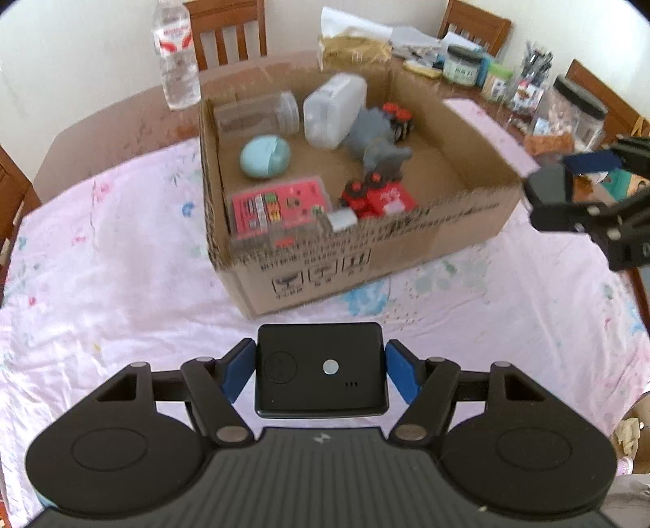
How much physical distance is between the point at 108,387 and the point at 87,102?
1360mm

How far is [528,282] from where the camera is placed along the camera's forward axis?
0.244 meters

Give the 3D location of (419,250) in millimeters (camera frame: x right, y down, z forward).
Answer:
(75, -17, 223)

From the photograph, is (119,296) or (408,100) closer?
(119,296)

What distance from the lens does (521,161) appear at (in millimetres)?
343

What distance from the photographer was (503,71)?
0.389 meters

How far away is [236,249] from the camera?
194 mm

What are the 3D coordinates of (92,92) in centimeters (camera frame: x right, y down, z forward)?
(-91.7, -72.3, 78.1)

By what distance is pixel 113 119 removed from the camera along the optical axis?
412 millimetres

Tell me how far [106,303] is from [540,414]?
300 mm

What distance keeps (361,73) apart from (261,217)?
0.786 feet

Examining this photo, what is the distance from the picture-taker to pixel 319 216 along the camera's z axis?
0.209m

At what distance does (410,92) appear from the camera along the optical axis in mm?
312

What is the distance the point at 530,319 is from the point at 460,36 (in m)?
1.399

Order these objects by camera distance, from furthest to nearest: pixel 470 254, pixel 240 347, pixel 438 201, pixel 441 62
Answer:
pixel 441 62 > pixel 470 254 > pixel 438 201 > pixel 240 347

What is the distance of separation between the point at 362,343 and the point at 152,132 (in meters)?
0.435

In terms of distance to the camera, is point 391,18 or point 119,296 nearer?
point 119,296

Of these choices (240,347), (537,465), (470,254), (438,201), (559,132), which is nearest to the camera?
(537,465)

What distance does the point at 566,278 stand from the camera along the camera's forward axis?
246 mm

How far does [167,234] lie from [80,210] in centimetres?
16.0

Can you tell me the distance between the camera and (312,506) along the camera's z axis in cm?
3.9

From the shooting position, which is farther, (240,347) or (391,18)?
(391,18)

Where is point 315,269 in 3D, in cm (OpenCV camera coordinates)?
(-0.4, -0.2, 19.2)
